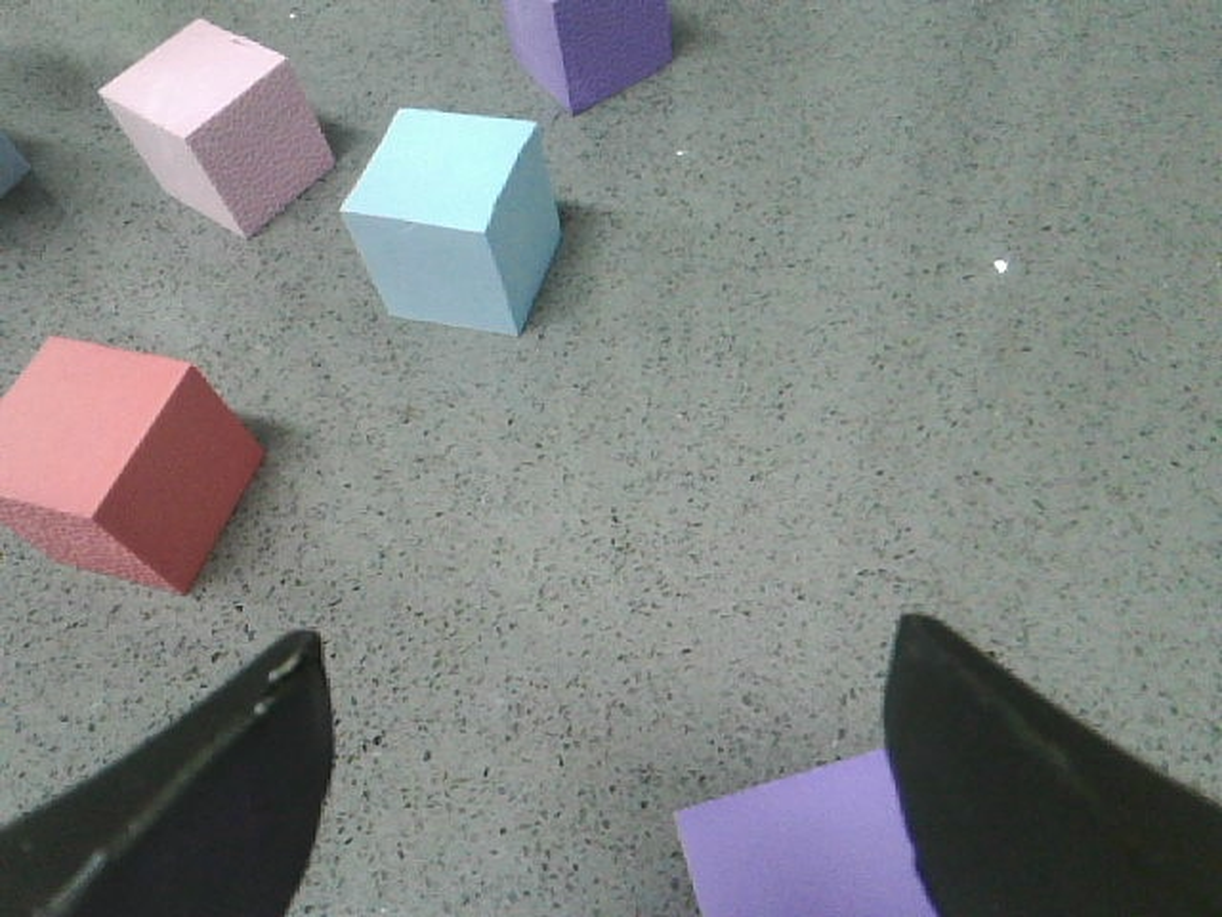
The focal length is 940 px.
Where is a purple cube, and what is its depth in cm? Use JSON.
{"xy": [587, 48], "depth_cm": 43.6}
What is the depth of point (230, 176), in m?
0.41
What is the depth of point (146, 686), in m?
0.33
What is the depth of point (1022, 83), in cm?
43.6
